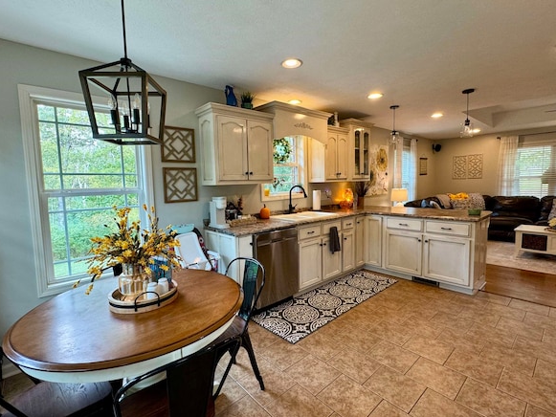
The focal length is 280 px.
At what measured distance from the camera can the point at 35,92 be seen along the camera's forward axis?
7.11 feet

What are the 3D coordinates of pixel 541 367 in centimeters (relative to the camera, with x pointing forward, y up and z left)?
(212, -117, -193)

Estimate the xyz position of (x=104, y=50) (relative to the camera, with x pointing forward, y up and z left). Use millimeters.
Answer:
(2273, 1295, 1418)

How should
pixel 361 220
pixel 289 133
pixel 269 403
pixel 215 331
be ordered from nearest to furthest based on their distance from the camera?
pixel 215 331, pixel 269 403, pixel 289 133, pixel 361 220

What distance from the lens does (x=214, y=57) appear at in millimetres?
2452

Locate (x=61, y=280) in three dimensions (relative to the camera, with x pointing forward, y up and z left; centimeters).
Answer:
(240, -62, 186)

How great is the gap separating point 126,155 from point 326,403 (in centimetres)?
266

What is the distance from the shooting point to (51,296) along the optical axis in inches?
91.5

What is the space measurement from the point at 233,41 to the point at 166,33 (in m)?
0.49

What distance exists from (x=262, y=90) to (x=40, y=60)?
6.82 ft

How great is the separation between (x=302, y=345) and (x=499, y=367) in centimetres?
146

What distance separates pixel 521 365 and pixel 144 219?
11.3 feet

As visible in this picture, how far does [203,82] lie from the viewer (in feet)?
10.0

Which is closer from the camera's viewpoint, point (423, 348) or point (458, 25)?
point (458, 25)

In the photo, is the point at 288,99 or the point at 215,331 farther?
the point at 288,99

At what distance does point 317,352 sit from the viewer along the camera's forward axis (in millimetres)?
2359

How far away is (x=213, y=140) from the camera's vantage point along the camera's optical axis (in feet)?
9.50

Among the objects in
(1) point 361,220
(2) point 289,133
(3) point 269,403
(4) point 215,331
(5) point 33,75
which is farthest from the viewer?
(1) point 361,220

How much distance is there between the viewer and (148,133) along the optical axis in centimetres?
134

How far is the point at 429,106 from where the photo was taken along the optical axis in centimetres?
427

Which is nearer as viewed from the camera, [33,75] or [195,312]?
[195,312]

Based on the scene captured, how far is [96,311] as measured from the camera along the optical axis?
4.78 ft

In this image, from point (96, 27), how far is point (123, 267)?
65.9 inches
